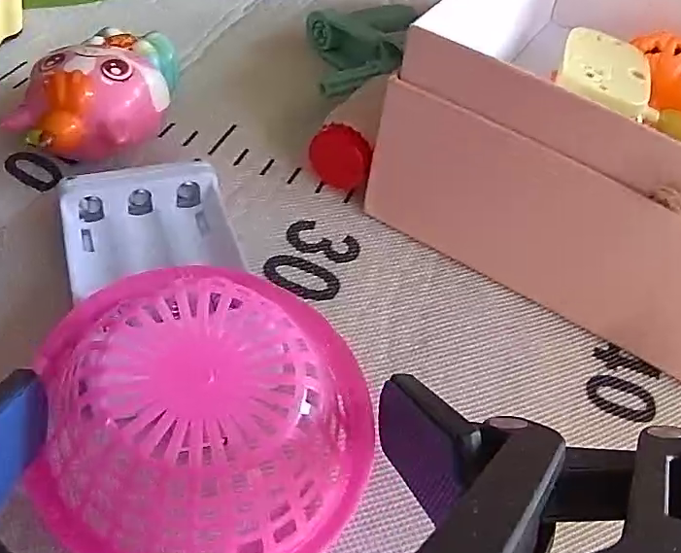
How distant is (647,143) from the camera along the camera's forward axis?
0.17m

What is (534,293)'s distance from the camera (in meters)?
0.21

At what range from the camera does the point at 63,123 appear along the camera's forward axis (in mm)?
204

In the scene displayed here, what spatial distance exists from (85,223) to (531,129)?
0.13 meters

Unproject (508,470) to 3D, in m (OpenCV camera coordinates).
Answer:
(0.021, 0.024, 0.086)

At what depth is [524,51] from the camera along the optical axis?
1.071 ft

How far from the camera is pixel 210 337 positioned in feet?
0.42

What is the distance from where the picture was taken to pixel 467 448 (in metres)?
0.10

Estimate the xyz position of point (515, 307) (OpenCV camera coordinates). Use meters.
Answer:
(0.053, 0.010, 0.215)

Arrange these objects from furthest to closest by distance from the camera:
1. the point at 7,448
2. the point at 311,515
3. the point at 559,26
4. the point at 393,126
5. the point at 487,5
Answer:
the point at 559,26 → the point at 487,5 → the point at 393,126 → the point at 311,515 → the point at 7,448

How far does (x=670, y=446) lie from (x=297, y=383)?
2.51 inches

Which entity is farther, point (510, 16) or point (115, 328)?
point (510, 16)

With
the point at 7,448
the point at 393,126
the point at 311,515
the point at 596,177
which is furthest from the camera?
the point at 393,126

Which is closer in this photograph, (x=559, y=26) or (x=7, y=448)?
(x=7, y=448)

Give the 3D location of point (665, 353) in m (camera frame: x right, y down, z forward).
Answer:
(0.096, 0.024, 0.197)

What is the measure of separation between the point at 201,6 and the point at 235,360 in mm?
247

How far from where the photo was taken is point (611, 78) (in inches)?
10.46

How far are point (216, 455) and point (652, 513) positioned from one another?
2.77 inches

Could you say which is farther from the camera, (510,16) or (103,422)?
(510,16)

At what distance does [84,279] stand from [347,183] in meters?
0.09

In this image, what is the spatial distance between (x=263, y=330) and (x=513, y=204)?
9.7cm

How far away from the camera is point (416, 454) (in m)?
0.12

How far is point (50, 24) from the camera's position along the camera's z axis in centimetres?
29.4
